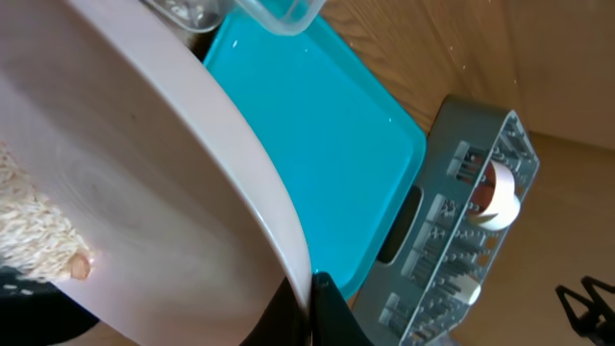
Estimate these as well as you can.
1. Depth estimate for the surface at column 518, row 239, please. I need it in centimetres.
~101.7 cm
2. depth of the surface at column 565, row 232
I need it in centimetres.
~94.3 cm
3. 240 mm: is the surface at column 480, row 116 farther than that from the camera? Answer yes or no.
yes
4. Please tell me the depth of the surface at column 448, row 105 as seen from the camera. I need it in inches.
~21.0 in
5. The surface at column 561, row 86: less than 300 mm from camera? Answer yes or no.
no
